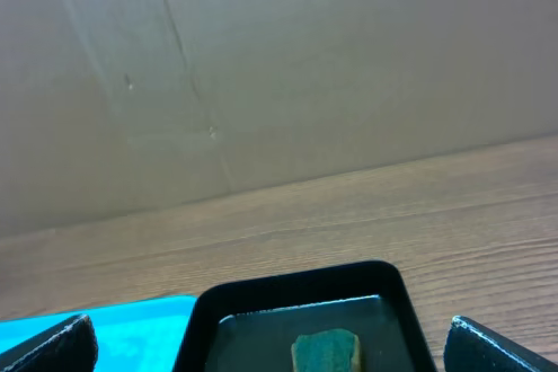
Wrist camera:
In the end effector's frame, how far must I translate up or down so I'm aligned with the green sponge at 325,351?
down: 14.1 centimetres
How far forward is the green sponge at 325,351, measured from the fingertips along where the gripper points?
~12.7 centimetres
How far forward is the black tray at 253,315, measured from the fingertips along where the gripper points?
~21.0 centimetres
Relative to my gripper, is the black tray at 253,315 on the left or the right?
left
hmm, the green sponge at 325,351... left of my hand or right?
right
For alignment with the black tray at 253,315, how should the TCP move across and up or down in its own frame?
left: 1.7 centimetres; down: 18.0 centimetres
